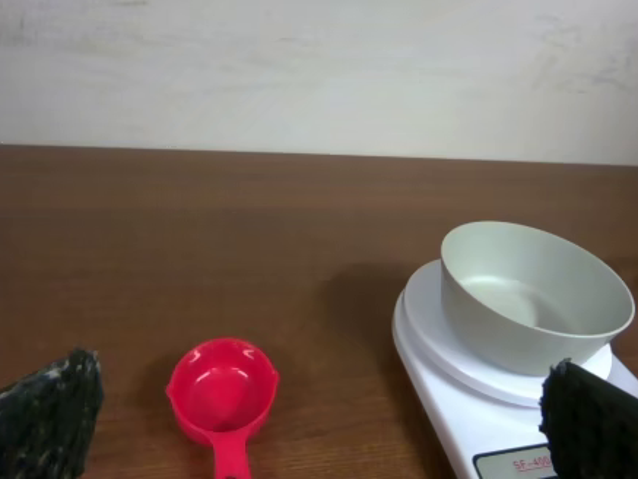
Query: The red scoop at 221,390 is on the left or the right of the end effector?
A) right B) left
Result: B
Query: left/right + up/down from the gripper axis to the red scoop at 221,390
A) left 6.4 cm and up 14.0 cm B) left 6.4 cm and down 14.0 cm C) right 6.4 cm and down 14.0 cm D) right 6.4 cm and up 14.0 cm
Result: B
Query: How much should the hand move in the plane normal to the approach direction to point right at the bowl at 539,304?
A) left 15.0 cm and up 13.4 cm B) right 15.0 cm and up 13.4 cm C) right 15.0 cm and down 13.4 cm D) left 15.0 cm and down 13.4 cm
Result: C
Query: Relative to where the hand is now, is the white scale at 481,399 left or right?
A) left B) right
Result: B
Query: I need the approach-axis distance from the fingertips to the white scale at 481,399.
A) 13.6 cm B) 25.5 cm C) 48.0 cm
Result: A
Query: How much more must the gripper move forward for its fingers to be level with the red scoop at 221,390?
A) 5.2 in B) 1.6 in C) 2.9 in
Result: A
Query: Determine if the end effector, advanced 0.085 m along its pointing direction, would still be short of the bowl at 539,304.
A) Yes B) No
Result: A
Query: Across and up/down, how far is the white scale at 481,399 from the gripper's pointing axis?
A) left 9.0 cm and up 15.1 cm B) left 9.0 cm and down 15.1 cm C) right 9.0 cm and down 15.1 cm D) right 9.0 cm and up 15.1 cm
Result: C
